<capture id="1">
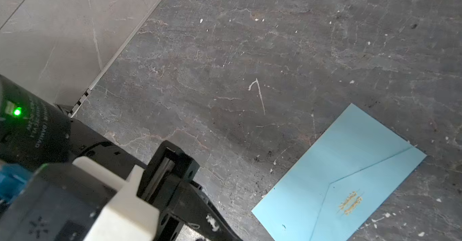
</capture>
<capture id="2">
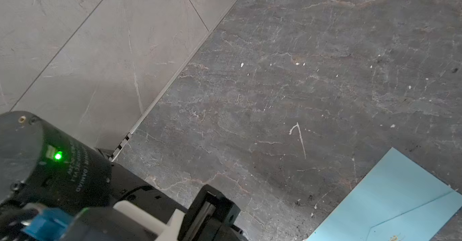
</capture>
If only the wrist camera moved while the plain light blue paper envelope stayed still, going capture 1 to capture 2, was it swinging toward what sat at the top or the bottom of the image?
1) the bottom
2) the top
2

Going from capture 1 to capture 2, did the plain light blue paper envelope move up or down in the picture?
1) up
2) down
2

